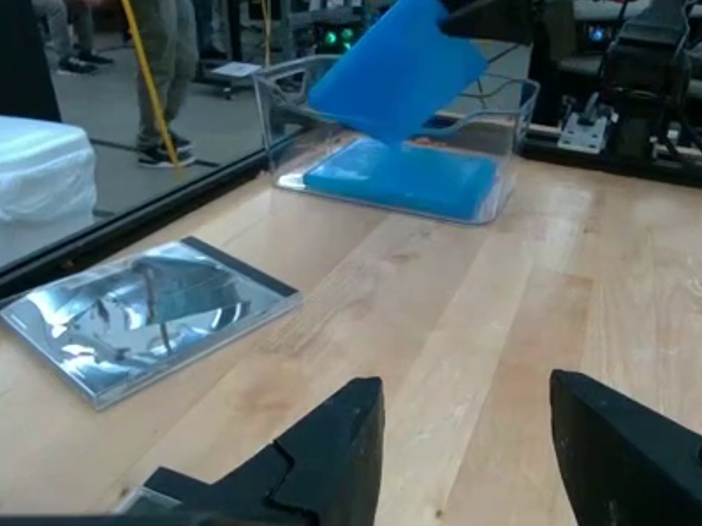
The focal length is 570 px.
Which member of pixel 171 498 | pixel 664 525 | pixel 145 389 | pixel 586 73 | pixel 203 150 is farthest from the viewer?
pixel 203 150

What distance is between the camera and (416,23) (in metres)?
0.479

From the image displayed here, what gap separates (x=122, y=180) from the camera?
9.349ft

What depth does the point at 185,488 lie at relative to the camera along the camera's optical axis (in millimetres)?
241

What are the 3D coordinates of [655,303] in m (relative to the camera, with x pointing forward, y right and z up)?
(0.397, 0.224, -0.030)

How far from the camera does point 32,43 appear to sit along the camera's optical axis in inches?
80.30

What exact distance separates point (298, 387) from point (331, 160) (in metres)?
0.335

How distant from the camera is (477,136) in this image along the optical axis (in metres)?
0.598

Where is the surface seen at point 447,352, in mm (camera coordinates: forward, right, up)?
(342, 59, -55)

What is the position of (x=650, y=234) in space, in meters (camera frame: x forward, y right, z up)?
(0.501, 0.277, 0.026)

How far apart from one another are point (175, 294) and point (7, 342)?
0.095 meters

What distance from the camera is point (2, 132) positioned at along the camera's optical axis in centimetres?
138.5

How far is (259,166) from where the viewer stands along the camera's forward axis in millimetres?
620

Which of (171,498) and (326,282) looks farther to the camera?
(326,282)

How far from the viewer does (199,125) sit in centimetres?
366.6

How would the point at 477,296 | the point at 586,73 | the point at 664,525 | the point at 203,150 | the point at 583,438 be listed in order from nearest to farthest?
1. the point at 664,525
2. the point at 583,438
3. the point at 477,296
4. the point at 586,73
5. the point at 203,150

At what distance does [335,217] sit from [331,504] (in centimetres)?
46.3

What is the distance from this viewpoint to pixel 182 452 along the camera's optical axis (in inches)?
10.40

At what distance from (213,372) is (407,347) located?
0.113 m

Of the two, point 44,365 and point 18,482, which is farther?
point 44,365

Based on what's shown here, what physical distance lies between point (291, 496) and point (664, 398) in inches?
12.13

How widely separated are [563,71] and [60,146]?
1.122m

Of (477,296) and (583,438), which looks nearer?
(583,438)
